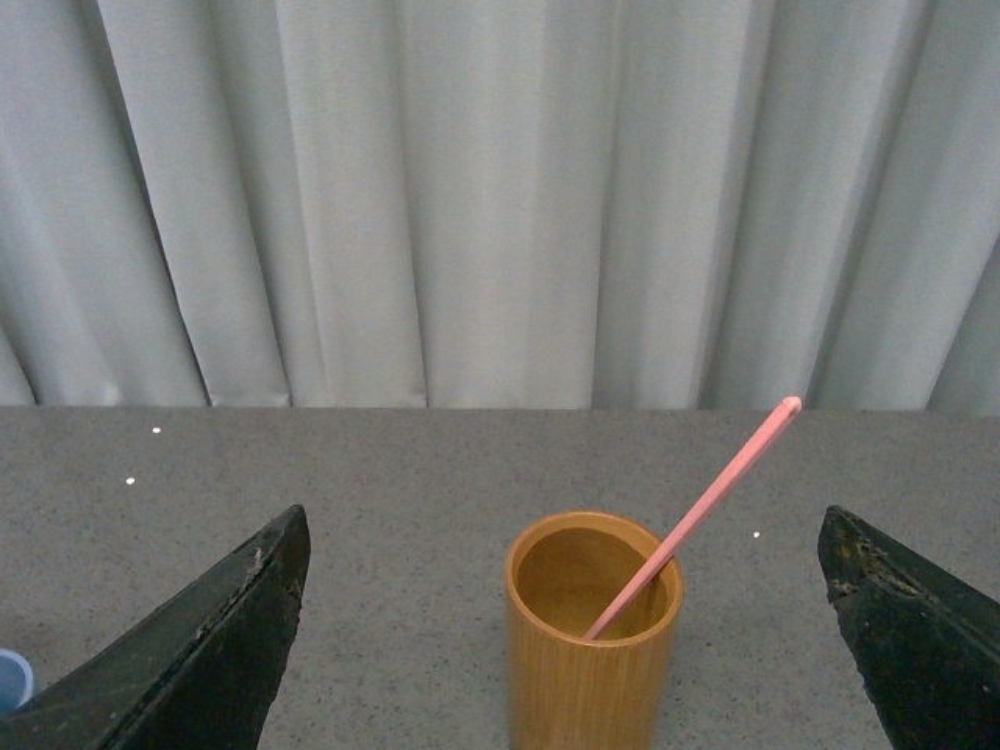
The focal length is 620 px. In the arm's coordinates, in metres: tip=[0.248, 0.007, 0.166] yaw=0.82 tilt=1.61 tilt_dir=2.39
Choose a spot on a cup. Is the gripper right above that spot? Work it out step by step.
Cup: pixel (582, 694)
Going straight down, the gripper lands: below the image
Offset right in the image ≈ 0.022 m
Offset up in the image ≈ 0.094 m
Image right, in the arm's axes = (cos(yaw), sin(yaw)) = (cos(0.82), sin(0.82)) = (0.682, 0.731)
Image up, in the arm's axes = (-sin(yaw), cos(yaw)) = (-0.731, 0.682)
Move = offset right × image right + offset up × image up = 0.022 × (0.682, 0.731) + 0.094 × (-0.731, 0.682) = (-0.054, 0.080) m
Target = tip + move = (0.248, 0.007) + (-0.054, 0.080) = (0.194, 0.087) m
Distance to move = √((-0.054)² + 0.080²) = 0.097 m
Lined up (within 0.02 m)? 0.097 ≥ 0.02, so no
